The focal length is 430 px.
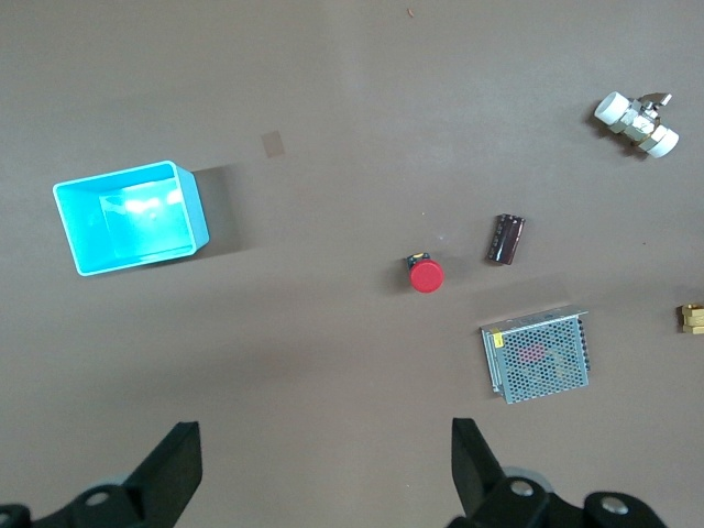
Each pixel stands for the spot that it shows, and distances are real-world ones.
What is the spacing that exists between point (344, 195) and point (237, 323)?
225 mm

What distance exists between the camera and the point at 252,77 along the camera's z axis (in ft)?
1.726

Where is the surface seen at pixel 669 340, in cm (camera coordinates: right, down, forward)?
(42.8, 9.8, 57.7)

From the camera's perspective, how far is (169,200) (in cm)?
55.0

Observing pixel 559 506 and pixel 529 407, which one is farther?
pixel 529 407

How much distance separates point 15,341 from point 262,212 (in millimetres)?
386

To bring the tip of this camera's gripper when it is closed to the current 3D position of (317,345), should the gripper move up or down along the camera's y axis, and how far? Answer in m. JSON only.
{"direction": "down", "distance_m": 0.042}

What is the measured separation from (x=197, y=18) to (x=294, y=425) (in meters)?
0.542

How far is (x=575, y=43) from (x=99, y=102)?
1.956ft

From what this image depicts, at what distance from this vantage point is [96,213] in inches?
21.11

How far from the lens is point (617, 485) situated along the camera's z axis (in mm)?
610

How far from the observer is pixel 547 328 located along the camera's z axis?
0.542 metres

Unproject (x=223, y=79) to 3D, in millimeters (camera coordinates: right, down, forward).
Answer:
(-164, -235, 527)

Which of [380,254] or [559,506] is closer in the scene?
[559,506]

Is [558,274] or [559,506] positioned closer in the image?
[559,506]

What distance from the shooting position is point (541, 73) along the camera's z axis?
20.63 inches

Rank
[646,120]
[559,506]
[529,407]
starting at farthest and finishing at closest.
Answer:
[529,407] > [646,120] > [559,506]

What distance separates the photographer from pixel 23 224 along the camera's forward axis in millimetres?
554

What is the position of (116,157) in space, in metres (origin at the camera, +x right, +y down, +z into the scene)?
(-0.306, -0.142, 0.541)

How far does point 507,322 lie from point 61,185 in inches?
22.34

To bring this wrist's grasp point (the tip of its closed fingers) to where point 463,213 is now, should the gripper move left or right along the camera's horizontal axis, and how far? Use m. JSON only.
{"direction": "right", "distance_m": 0.150}

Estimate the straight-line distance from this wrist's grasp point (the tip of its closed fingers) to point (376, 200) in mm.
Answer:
414

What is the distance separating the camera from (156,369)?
1.916 ft

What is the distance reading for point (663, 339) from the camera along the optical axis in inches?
22.69

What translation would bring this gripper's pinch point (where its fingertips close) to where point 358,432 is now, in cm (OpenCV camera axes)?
(1.4, 16.8, 43.4)

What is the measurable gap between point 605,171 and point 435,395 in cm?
37.0

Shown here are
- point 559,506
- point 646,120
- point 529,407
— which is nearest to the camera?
point 559,506
